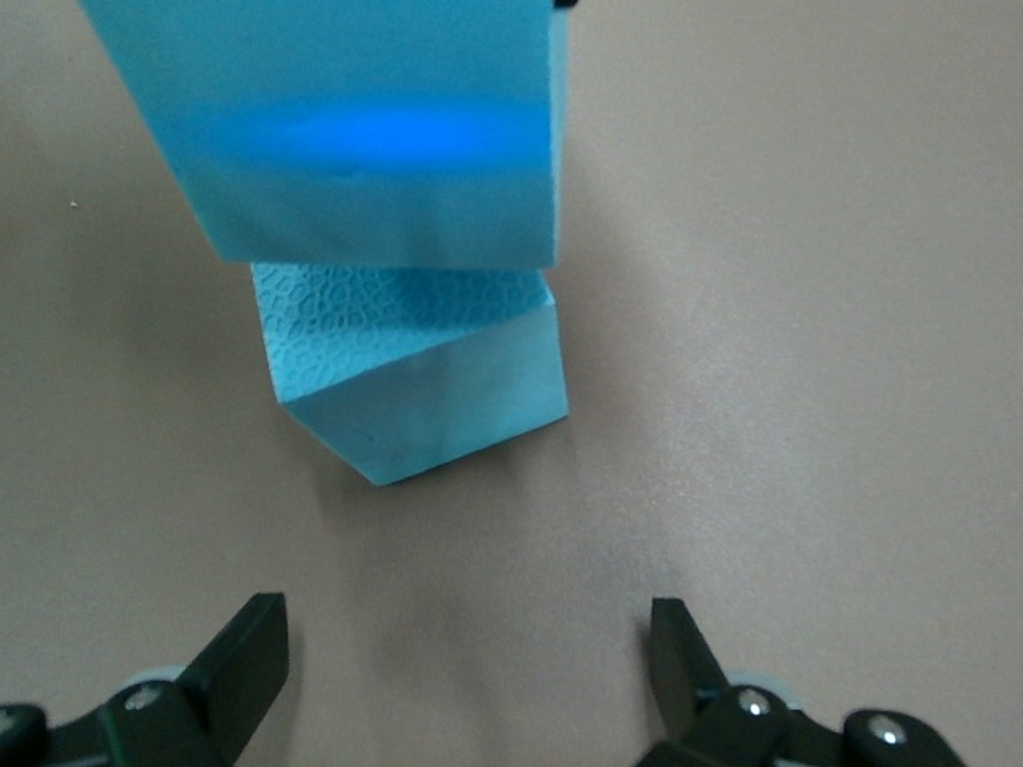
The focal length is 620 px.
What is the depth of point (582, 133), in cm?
22.8
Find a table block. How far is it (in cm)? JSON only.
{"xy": [424, 374], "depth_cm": 13.5}
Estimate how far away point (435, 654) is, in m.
0.161
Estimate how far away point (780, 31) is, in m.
0.238
